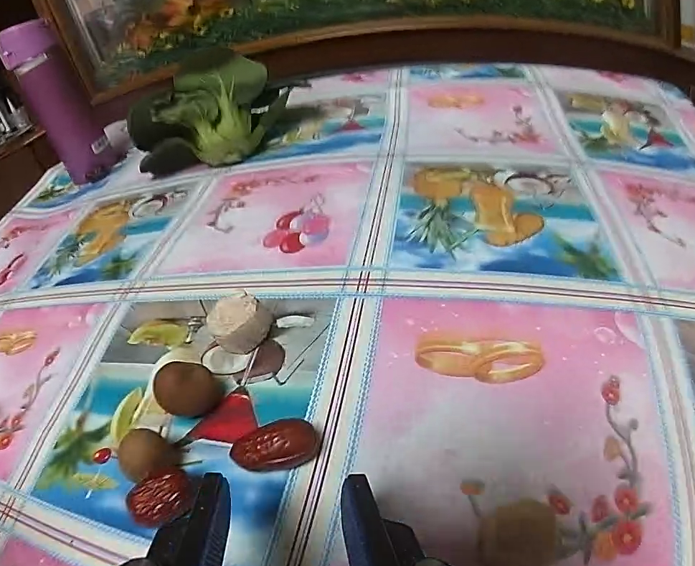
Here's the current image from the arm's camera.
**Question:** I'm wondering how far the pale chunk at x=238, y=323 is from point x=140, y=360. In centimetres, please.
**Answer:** Just about 6.1 centimetres.

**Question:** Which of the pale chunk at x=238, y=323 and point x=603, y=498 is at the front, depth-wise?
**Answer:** Point x=603, y=498 is nearer.

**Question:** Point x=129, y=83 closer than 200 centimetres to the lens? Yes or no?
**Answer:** yes

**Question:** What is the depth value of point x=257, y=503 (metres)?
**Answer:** Its depth is about 0.133 metres.

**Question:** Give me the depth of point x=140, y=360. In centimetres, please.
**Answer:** Somewhere near 19.5 centimetres.

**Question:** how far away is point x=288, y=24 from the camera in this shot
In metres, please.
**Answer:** That's 1.067 metres.

